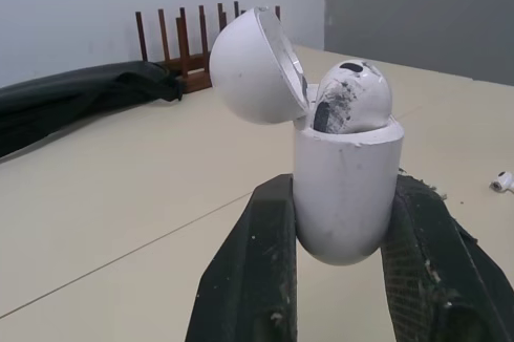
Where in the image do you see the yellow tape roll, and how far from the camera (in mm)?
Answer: I can't spot any yellow tape roll.
